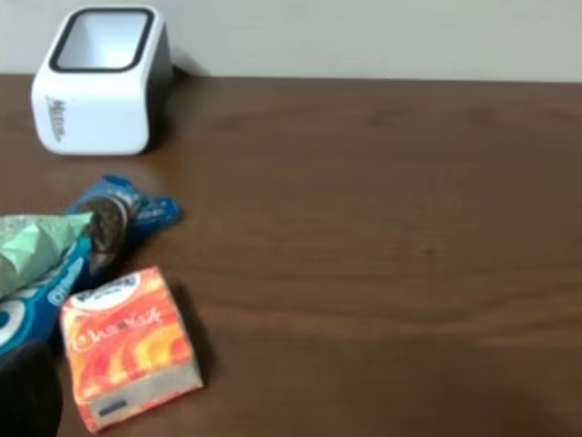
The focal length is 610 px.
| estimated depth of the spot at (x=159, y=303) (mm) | 311 |
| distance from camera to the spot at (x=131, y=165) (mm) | 482 |
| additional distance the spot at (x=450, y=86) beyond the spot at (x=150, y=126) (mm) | 91 |
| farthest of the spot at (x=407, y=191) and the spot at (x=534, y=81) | spot at (x=534, y=81) |
